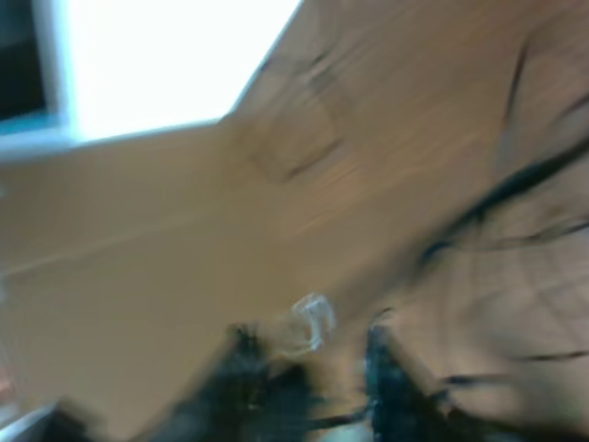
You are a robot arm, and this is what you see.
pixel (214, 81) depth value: 84.5 cm
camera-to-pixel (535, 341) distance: 49.5 cm
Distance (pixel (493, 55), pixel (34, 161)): 87.5 cm
